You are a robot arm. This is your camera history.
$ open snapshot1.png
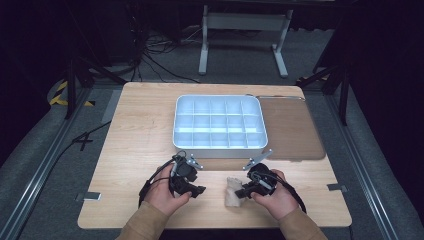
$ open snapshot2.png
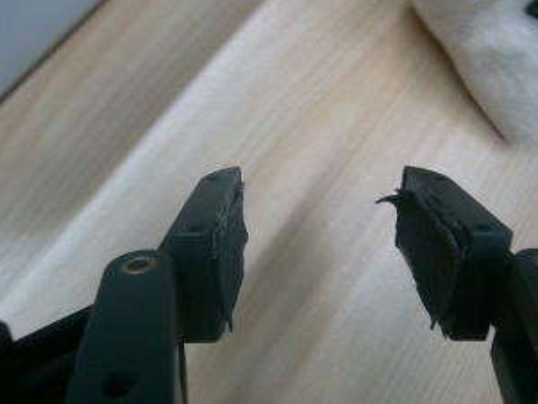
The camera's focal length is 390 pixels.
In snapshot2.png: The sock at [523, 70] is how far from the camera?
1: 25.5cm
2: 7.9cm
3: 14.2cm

3: 14.2cm

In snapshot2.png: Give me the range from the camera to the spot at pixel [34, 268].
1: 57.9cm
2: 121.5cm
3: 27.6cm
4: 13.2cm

4: 13.2cm

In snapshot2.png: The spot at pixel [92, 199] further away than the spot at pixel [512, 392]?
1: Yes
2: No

1: Yes

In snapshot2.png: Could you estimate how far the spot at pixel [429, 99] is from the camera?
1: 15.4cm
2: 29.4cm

1: 15.4cm

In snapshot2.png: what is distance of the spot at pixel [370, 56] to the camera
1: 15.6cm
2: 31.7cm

1: 15.6cm

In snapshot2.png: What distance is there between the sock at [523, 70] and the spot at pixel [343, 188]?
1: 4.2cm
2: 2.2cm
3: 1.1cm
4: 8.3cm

4: 8.3cm

